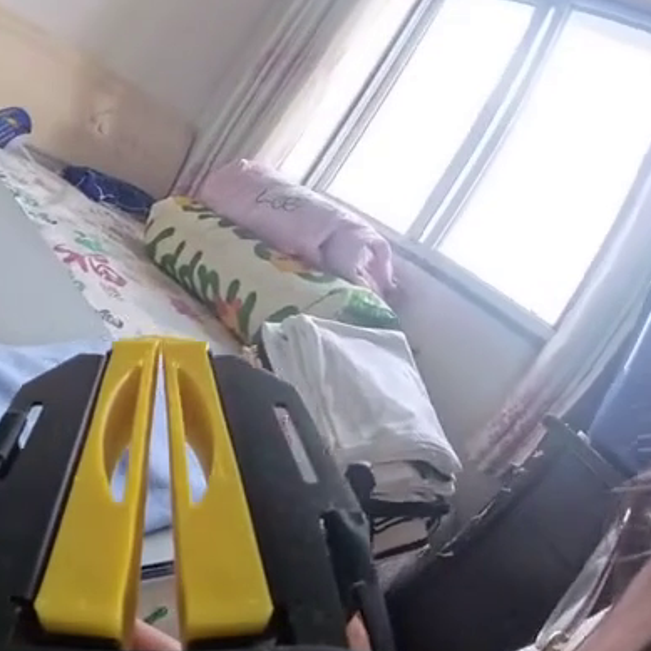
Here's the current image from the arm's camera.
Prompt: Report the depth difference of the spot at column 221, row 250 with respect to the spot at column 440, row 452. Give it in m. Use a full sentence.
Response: The difference in camera distance, the spot at column 221, row 250 minus the spot at column 440, row 452, is 0.68 m.

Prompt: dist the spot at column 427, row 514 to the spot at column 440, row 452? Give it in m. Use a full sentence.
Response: From the spot at column 427, row 514 to the spot at column 440, row 452 it is 0.14 m.

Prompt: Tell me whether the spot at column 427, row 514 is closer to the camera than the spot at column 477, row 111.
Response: Yes.

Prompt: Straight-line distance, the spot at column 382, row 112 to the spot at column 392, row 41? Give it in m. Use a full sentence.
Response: A string stretched from the spot at column 382, row 112 to the spot at column 392, row 41 would measure 0.41 m.

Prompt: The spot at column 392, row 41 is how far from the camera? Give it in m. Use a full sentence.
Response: In this image, the depth of the spot at column 392, row 41 is roughly 2.30 m.

